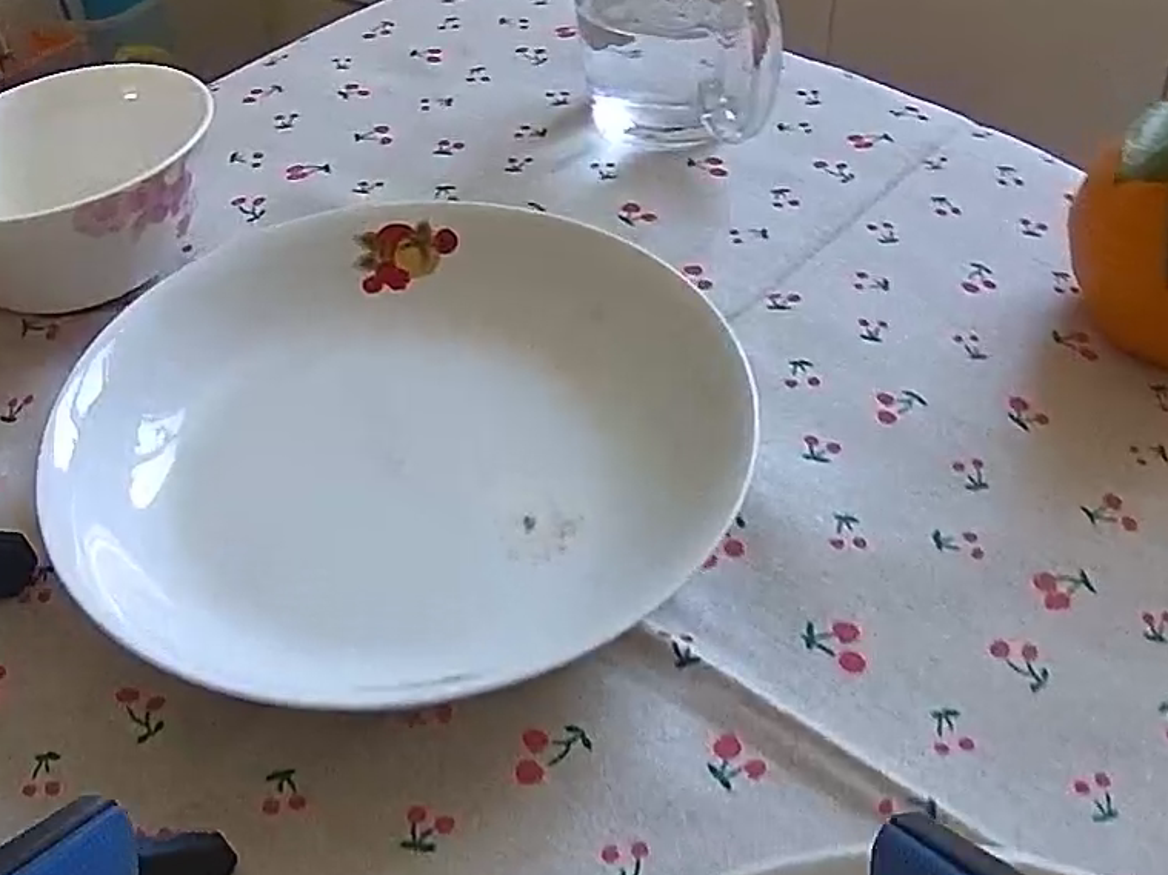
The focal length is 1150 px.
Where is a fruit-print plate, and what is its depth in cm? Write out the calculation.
Position in the image: (388, 457)
Endpoints: (40, 456), (753, 456)
Apparent span = 753 - 40 = 713 px
True span ≈ 18.0 cm
Depth = focal length * true span / apparent span = 1150 * 18.0 / 713 = 29.0 cm
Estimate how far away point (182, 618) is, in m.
0.271
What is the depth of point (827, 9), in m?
1.120
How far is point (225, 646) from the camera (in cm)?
26.7
